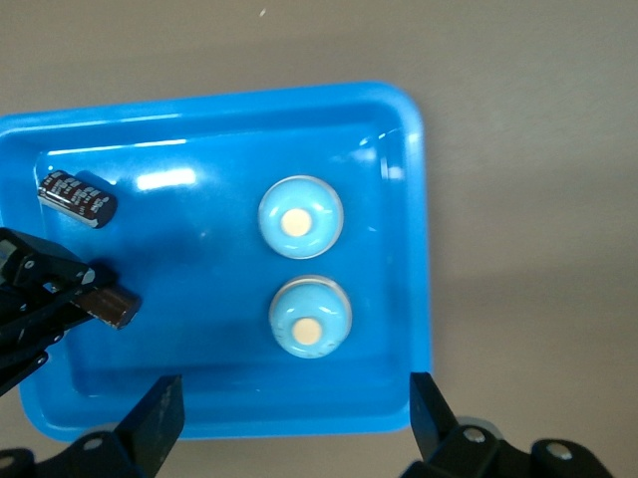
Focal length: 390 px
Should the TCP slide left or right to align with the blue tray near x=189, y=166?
Left

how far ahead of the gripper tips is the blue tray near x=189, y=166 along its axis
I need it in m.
0.157 meters

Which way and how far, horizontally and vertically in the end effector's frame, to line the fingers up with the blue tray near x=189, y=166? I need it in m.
0.093 meters to the left, 0.101 meters up

